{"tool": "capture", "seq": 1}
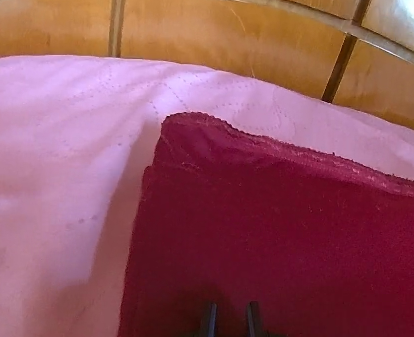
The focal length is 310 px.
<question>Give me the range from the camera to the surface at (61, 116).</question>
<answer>About 307 millimeters.</answer>
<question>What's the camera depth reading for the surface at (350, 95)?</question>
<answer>About 531 millimeters.</answer>
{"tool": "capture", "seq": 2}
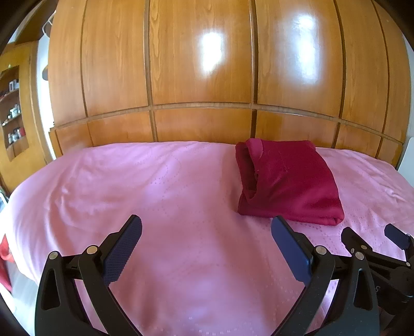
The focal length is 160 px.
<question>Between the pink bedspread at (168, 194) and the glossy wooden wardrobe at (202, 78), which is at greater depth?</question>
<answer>The glossy wooden wardrobe.</answer>
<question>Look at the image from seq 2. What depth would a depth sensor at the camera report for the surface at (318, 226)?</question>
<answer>About 236 millimeters.</answer>
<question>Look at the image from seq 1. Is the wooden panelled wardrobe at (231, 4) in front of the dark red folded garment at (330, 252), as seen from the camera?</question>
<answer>No.</answer>
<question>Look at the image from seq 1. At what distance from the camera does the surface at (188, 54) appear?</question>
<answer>About 526 millimeters.</answer>
